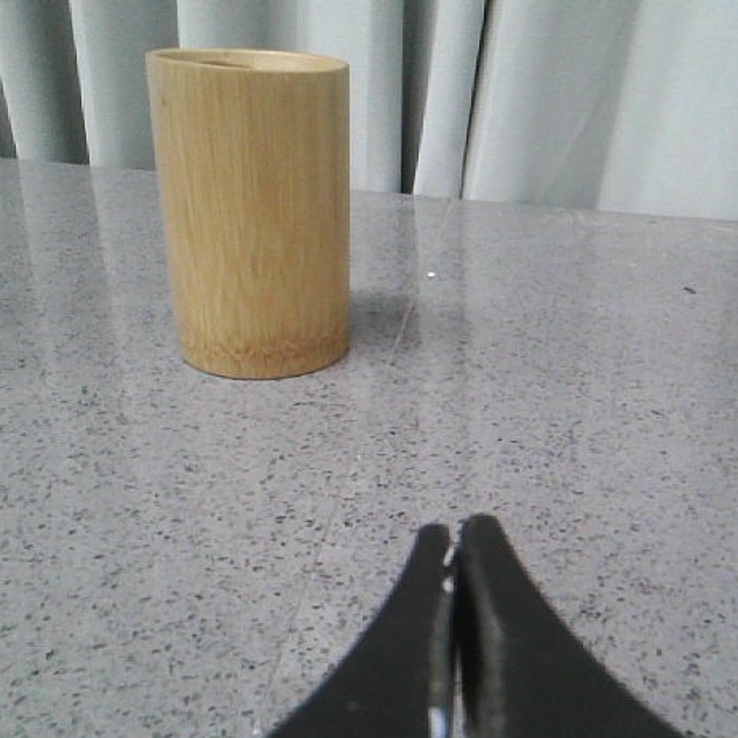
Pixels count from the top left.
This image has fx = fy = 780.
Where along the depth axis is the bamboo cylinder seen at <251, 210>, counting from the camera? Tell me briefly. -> In this image, the depth of the bamboo cylinder seen at <251, 210> is roughly 30.9 cm.
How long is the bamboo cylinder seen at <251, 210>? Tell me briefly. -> The object referred to as the bamboo cylinder seen at <251, 210> is roughly 14.9 cm long.
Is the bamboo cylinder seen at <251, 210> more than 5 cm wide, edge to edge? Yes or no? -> Yes
